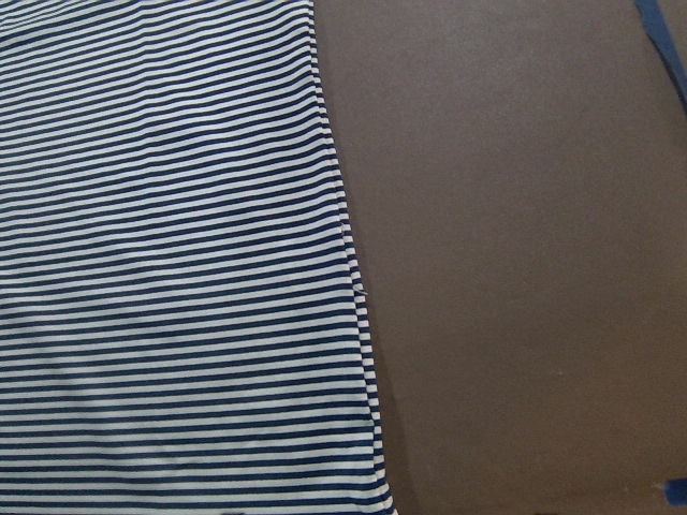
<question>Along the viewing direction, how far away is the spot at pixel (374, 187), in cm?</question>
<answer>26.3 cm</answer>
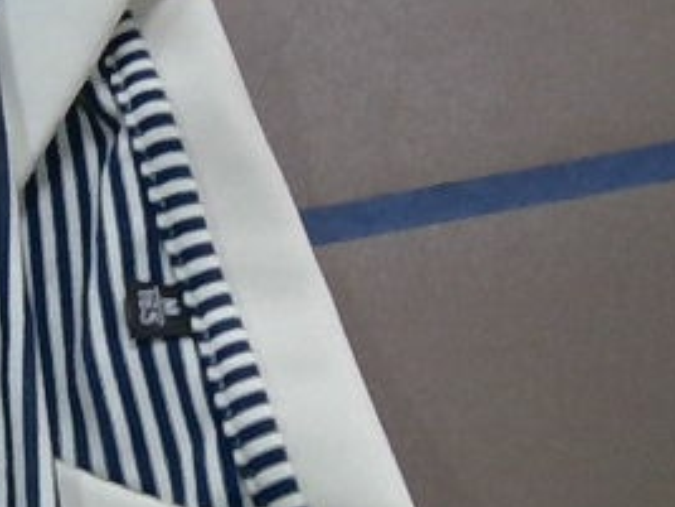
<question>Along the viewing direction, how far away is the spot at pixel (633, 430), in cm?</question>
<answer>25.7 cm</answer>
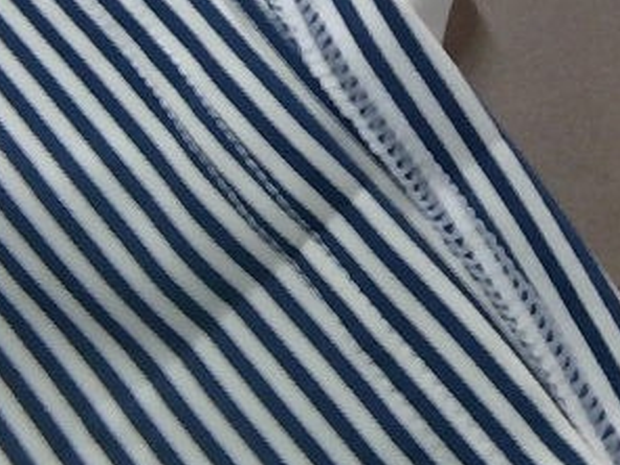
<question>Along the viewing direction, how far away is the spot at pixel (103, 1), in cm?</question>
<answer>18.6 cm</answer>
